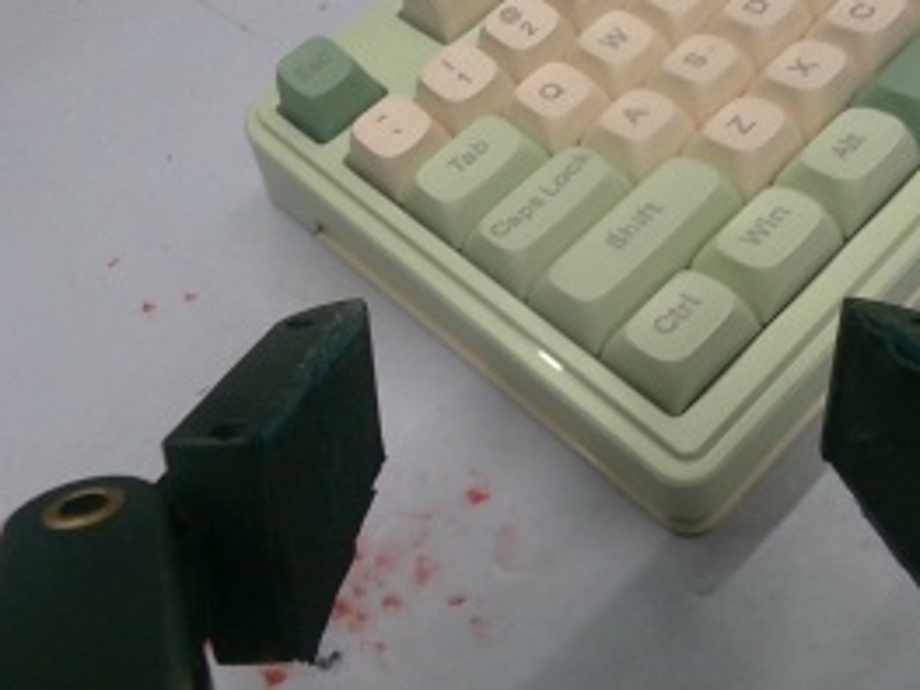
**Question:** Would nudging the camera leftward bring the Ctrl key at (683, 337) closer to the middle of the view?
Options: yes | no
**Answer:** no

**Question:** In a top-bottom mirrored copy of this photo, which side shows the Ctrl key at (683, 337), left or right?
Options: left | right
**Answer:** right

